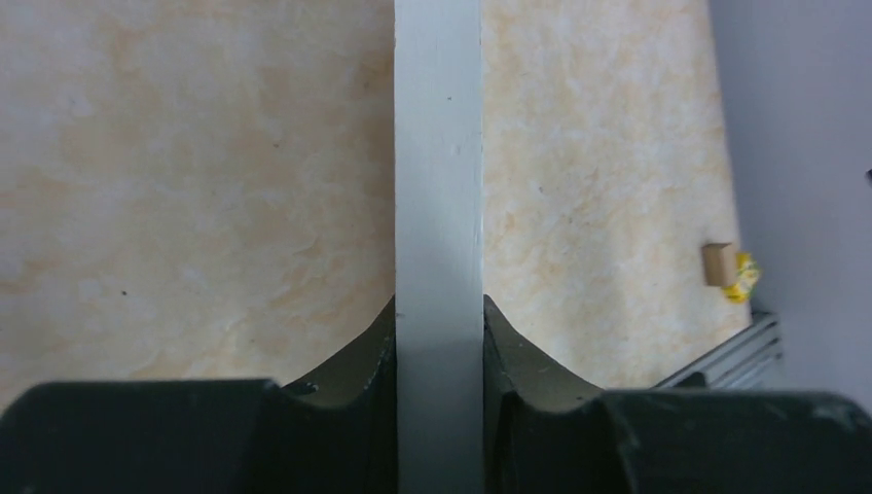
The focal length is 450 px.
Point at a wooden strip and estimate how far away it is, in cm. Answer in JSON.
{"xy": [437, 56], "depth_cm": 9.7}
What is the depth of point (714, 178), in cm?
66.1
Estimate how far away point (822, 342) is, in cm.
69.9
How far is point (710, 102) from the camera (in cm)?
65.4
